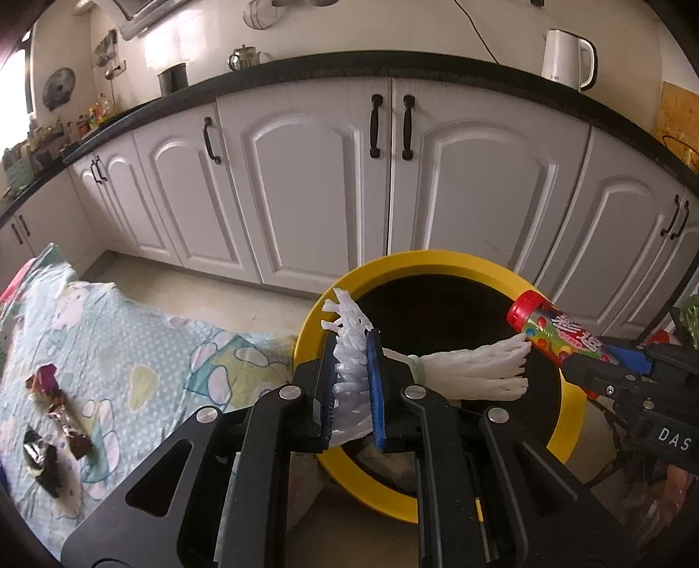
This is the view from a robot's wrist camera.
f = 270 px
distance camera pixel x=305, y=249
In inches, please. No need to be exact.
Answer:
Approximately 28 inches
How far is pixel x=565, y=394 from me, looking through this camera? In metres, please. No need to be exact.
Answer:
Approximately 0.17 metres
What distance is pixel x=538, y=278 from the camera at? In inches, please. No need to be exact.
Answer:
Approximately 22 inches
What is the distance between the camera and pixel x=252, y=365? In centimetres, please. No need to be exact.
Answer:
Approximately 16 centimetres
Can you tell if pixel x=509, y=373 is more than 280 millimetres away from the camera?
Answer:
No
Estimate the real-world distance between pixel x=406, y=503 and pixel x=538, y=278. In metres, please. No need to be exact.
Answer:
Approximately 0.64 metres
